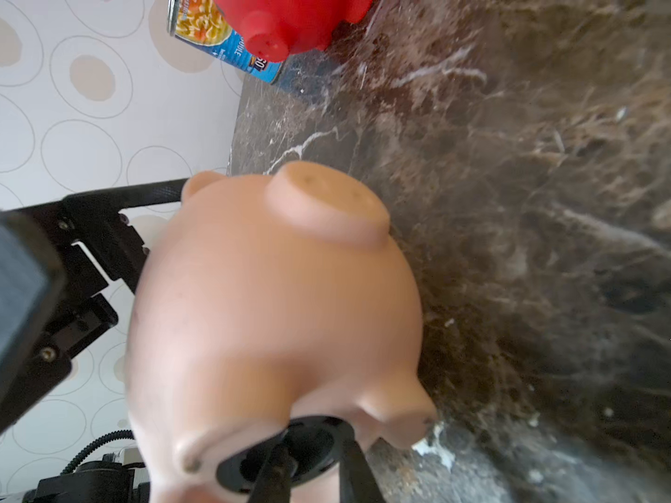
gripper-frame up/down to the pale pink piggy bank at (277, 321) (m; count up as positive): 0.045
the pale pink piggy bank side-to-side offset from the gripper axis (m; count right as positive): -0.010
